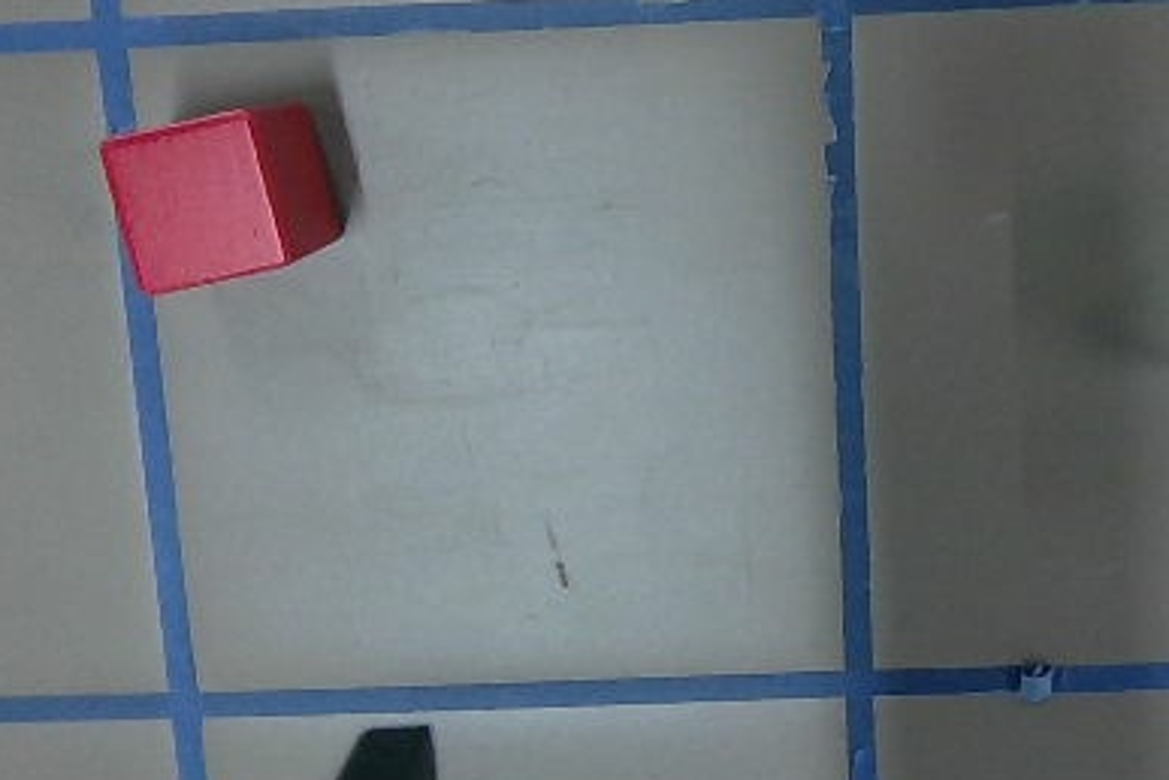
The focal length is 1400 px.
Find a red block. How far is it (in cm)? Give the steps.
Position in the image: (225, 195)
Opposite edges: (119, 220), (328, 172)
Size in pixels = √((328 − 119)² + (220 − 172)²) = 214 px
True size ≈ 6.7 cm
Distance = focal length × true size ÷ size in pixels = 1400 × 6.7 ÷ 214 = 43.8 cm
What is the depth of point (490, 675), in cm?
49.7
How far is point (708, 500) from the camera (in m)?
0.485
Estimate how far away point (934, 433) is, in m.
0.480
